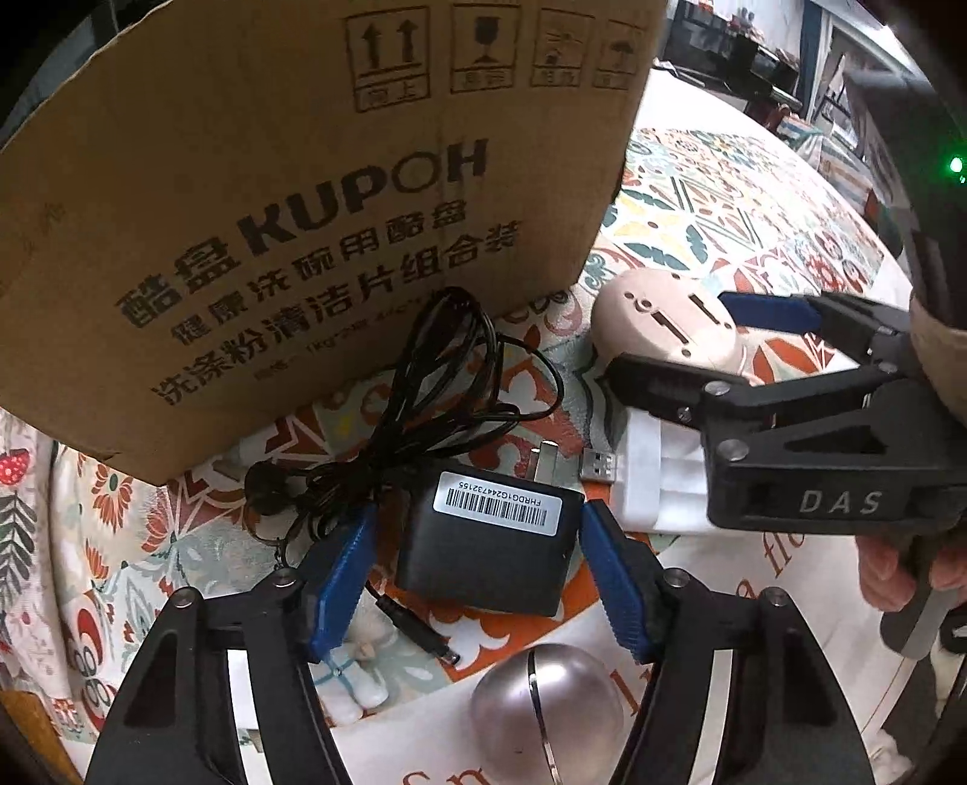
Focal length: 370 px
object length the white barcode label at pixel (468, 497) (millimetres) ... 36
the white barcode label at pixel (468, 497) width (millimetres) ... 12
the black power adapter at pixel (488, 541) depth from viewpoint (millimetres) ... 100
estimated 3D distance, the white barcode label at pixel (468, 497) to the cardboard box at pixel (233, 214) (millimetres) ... 94
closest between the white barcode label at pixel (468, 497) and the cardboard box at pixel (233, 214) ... cardboard box
